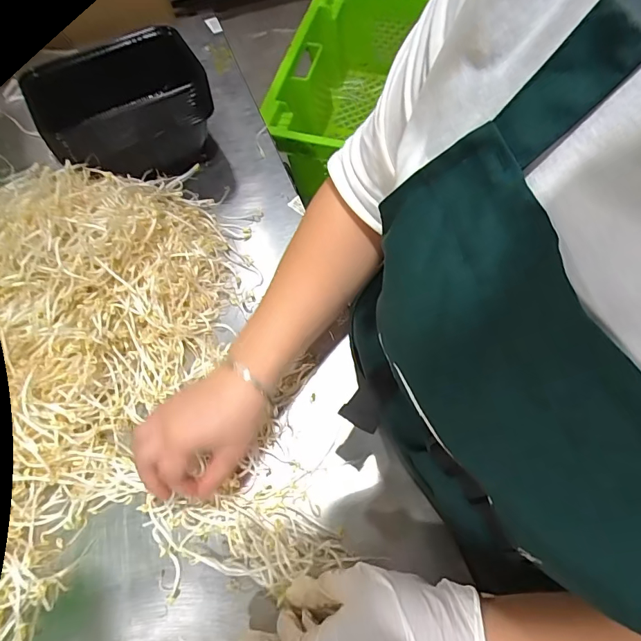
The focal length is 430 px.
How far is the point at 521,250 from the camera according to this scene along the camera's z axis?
7.26 inches

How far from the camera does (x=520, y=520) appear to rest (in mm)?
207

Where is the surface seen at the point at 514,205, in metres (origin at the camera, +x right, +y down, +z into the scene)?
(0.085, -0.051, 0.188)

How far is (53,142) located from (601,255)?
50.0 cm

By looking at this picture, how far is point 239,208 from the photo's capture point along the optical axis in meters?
0.519

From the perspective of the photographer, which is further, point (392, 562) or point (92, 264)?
point (92, 264)

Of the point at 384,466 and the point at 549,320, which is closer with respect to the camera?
the point at 549,320

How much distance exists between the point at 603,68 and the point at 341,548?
0.350m

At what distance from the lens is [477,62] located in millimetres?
205

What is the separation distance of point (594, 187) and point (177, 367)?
1.212 feet

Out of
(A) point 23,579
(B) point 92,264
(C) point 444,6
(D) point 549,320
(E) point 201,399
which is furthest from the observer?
(B) point 92,264

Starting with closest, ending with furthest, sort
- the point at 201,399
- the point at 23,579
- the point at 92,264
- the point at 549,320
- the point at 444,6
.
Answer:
the point at 549,320, the point at 444,6, the point at 201,399, the point at 23,579, the point at 92,264

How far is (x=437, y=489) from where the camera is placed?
0.332 metres

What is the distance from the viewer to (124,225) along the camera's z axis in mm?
405

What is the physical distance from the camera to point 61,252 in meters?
0.410

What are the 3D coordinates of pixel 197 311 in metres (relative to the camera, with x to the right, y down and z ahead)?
(-0.126, -0.009, 0.441)

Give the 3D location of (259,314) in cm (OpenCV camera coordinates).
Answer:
(-4.8, -0.5, 33.6)

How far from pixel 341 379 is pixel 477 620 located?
8.58 inches

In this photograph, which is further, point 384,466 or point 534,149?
point 384,466

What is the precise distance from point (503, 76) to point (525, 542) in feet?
0.728

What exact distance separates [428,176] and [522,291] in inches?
3.38

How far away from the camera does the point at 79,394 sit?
39.6 cm

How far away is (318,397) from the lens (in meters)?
0.411
